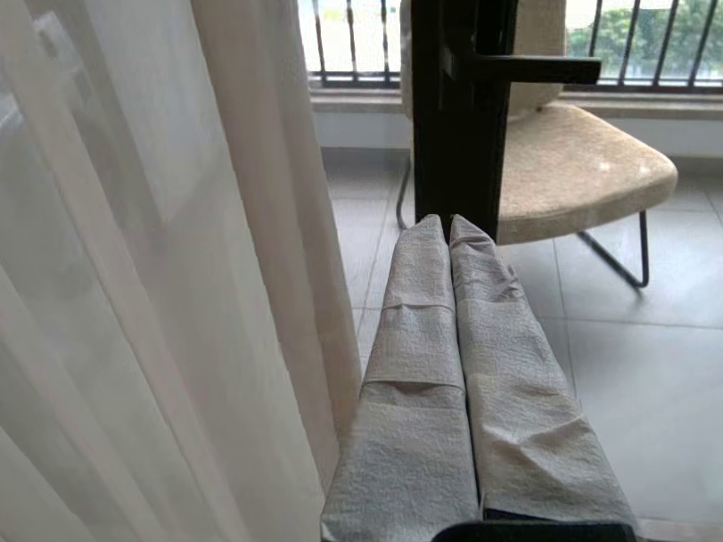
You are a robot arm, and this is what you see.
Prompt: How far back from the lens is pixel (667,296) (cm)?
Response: I'd say 169.7 centimetres.

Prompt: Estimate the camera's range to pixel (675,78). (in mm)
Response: Around 2089 millimetres.

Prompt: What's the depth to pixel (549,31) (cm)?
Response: Maybe 167.3 centimetres.

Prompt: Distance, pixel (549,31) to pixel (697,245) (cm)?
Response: My estimate is 83.7 centimetres.

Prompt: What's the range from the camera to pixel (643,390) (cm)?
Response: I'd say 146.7 centimetres.

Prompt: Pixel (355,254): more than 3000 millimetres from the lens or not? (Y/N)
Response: N

